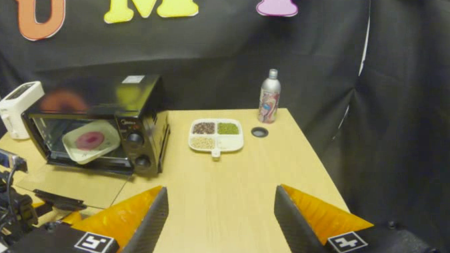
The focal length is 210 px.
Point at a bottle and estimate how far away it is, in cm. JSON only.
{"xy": [271, 88], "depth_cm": 64.0}
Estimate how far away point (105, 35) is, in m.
0.70
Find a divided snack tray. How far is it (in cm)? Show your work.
Position in the image: (211, 140)
Edge pixels: (188, 138), (243, 138)
Size in the image = 243 - 188 = 55 px
Real size ≈ 15.6 cm
Depth = focal length * real size / size in the image = 210 * 15.6 / 55 = 59.6 cm
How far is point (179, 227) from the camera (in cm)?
35.0
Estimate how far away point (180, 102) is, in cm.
85.8
